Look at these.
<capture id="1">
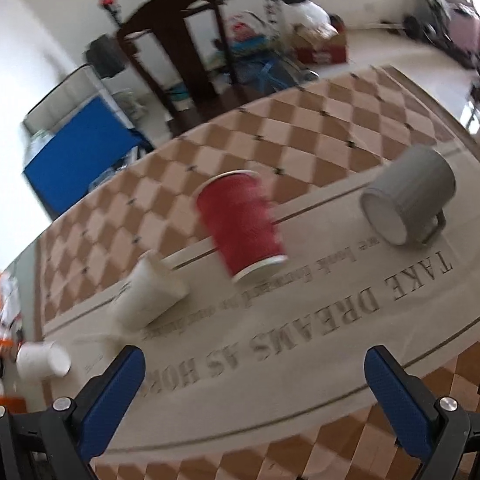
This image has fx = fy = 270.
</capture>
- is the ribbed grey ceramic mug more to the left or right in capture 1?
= right
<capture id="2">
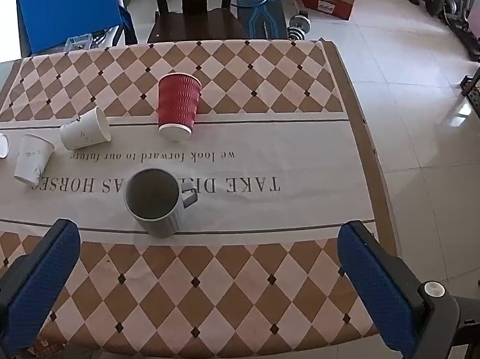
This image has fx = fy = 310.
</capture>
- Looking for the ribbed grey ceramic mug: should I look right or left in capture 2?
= left
